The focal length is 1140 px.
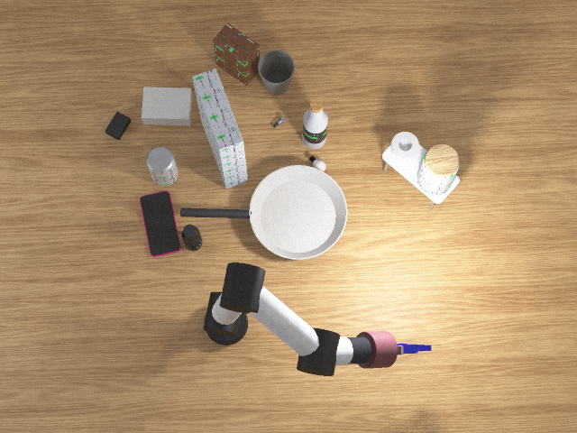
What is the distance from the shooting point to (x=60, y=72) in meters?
2.942

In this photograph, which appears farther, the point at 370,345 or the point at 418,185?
the point at 418,185

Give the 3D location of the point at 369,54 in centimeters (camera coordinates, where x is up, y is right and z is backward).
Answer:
(41.8, 20.8, -295.6)

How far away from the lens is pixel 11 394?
271.9cm

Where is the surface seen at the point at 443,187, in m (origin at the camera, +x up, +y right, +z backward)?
(0.069, 0.362, -2.682)

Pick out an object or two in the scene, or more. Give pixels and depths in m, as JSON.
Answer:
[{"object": "jar", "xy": [438, 169], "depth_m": 2.608}, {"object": "box", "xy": [221, 128], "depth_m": 2.582}]

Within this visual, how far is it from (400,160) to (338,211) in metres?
0.201

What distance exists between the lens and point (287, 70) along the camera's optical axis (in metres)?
2.906

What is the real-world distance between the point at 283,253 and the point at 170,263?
27.9cm

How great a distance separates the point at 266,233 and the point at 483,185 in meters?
0.556

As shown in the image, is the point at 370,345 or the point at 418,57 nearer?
the point at 370,345

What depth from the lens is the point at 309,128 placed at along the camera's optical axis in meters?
2.754

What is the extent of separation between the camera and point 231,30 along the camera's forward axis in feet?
9.203

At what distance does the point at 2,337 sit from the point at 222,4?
101.8cm

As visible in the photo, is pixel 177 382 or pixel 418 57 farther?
pixel 418 57

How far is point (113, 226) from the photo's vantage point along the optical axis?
283.1 cm

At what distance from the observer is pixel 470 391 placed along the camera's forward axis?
272.1cm

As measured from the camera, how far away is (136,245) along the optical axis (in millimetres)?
2818
